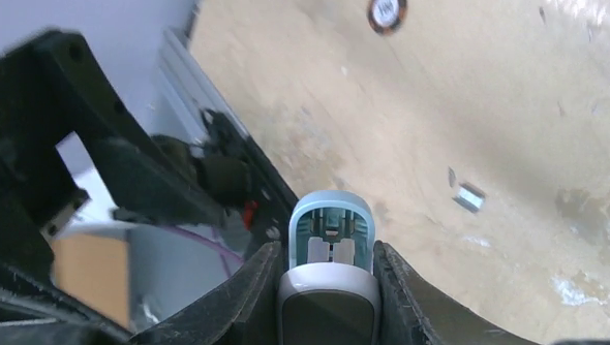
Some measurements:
Which of these two is further from the camera: the spot at (276, 55), the spot at (399, 208)?
Answer:
It's the spot at (276, 55).
Which of these two is further from the camera: the spot at (179, 282), the spot at (280, 204)?
Answer:
It's the spot at (179, 282).
Which of these two is further from the camera: the spot at (563, 21), the spot at (258, 163)?
Answer:
It's the spot at (258, 163).
What's the z-distance of the spot at (429, 302) from the camera?
Answer:
That's 0.093 meters.
Between the spot at (179, 282) and the spot at (399, 208), how far is it?
Answer:
They're about 0.461 meters apart.
Measure the spot at (563, 21) to the spot at (276, 55), straight line.
Answer:
The distance is about 0.296 meters.
